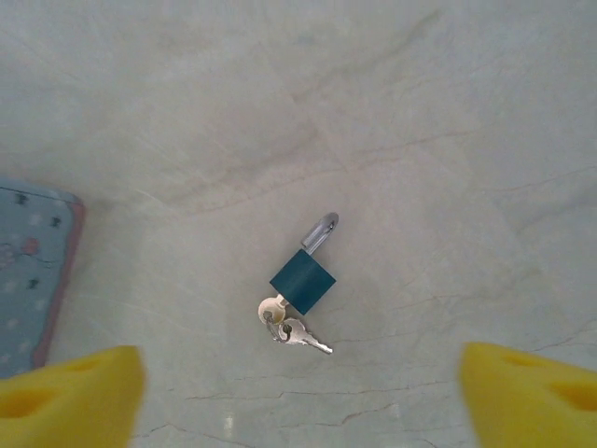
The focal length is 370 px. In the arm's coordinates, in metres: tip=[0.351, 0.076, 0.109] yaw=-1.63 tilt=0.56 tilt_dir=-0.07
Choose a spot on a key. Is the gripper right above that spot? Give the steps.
Key: at (291, 330)
Where the gripper would land: (298, 314)
Error right in the image ≈ -0.003 m
Error up in the image ≈ -0.010 m
Image right, in the arm's axes = (cos(yaw), sin(yaw)) = (cos(-1.63), sin(-1.63)) = (-0.059, -0.998)
Image up, in the arm's axes = (-sin(yaw), cos(yaw)) = (0.998, -0.059)
Move = error right · image right + error up · image up = -0.003 · (-0.059, -0.998) + (-0.010) · (0.998, -0.059) = (-0.010, 0.004) m
New position = tip + move = (0.351, 0.076) + (-0.010, 0.004) = (0.341, 0.080) m
Length of the move = √((-0.010)² + 0.004²) = 0.011 m
Lined up (within 0.02 m)? 0.011 < 0.02, so yes
